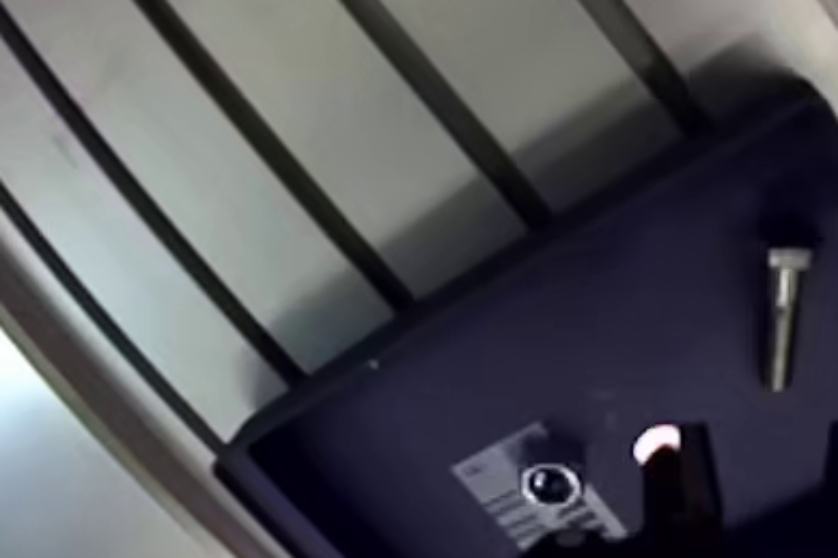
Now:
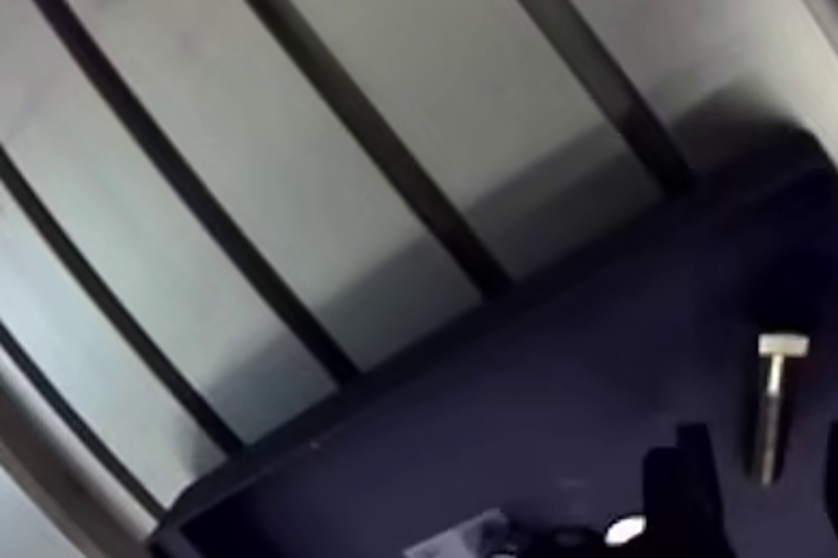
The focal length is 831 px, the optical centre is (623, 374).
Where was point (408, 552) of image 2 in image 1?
[456, 468]
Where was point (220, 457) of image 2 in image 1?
[281, 388]
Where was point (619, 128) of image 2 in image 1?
[643, 79]
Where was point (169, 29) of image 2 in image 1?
[247, 2]
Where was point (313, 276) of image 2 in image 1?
[377, 219]
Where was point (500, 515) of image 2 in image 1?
[541, 429]
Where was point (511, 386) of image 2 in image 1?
[553, 308]
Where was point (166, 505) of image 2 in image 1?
[226, 438]
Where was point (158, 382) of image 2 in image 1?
[227, 321]
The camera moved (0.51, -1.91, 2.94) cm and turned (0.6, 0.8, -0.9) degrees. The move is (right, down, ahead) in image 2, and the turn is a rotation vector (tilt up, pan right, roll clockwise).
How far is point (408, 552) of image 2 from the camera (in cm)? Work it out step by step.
Same point in image 1: (456, 468)
Lens distortion: too large to triangulate
Depth by eye ≈ 23.0 cm
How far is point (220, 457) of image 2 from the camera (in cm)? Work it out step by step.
Same point in image 1: (281, 388)
Lens distortion: too large to triangulate
Depth by eye ≈ 22.8 cm
